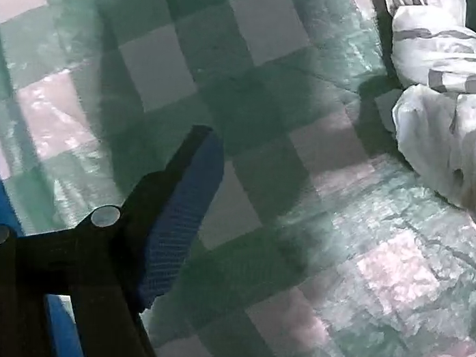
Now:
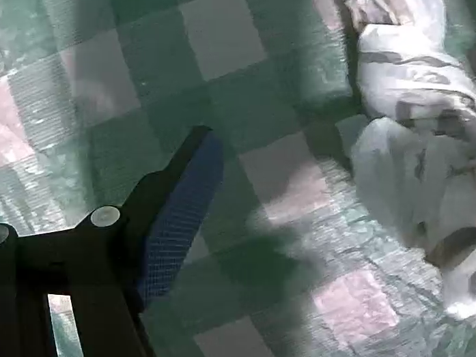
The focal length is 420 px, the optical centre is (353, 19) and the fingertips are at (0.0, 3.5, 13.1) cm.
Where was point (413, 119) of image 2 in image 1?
[445, 84]
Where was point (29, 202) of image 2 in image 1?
[90, 185]
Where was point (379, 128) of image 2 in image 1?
[414, 93]
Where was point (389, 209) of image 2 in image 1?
[428, 164]
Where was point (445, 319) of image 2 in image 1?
out of view
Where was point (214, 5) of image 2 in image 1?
out of view
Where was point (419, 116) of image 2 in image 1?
[450, 82]
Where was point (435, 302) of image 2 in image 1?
[471, 265]
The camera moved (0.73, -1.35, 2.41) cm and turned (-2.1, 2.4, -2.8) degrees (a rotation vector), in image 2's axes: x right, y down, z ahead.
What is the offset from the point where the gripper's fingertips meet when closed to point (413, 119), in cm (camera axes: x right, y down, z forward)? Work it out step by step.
Match in image 1: (445, 84)
Lens distortion: small
Without the rotation = (445, 84) rotated by (2.1, -2.4, 2.8) degrees = (423, 72)
Parallax in y = 72 − 119 = -47 px
Pixels from centre = 72 − 19 = 53 px
Depth = (focal length × move down − pixels from centre × move ahead) / parallax = (420 × (-1.35) − 53 × 2.41) / (-47) = (-567 − 127.73) / (-47) = -694.73 / (-47) = 14.8 cm
Right of the camera = (x − centre x) × depth / focal length = (413 − 353) × 14.8 / 420 = 2.1 cm
Down from the camera = (y − centre y) × depth / focal length = (119 − 19) × 14.8 / 420 = 3.5 cm
Offset = (right, down, depth) − fingertips = (2.1, 3.5, 14.8) − (0.0, 3.5, 13.1) = (2.1, 0.0, 1.7) cm
Between the fingers? no
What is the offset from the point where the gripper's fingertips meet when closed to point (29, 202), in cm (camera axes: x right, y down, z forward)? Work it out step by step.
Match in image 1: (90, 185)
Lens distortion: too large to triangulate
Depth by eye ≈ 12.6 cm
Right of the camera ≈ -13.8 cm
Down from the camera ≈ 7.8 cm
Offset = (right, down, depth) − fingertips = (-13.8, 7.8, 12.6) − (0.0, 3.5, 13.1) = (-13.8, 4.3, -0.5) cm
Between the fingers? no
